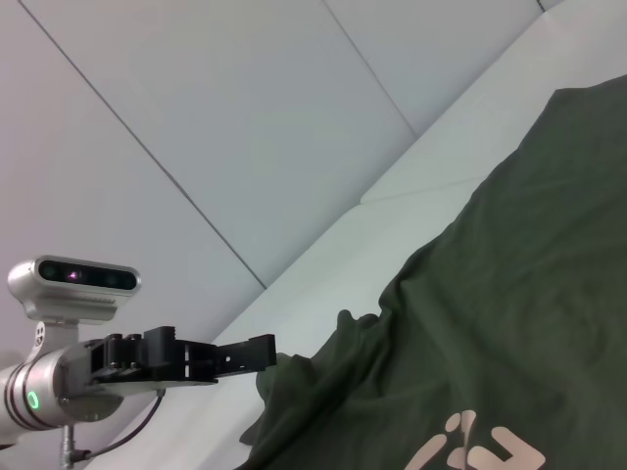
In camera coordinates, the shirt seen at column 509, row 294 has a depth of 44.5 cm.
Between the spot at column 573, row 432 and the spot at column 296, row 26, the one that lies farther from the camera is the spot at column 296, row 26.
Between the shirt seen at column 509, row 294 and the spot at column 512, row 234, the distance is 8.9 cm.
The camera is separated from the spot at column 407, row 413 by 39.5 cm.
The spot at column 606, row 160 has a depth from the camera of 51.9 cm.
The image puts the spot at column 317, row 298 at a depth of 73.0 cm.
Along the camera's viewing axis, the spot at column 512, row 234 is 51.7 cm out.
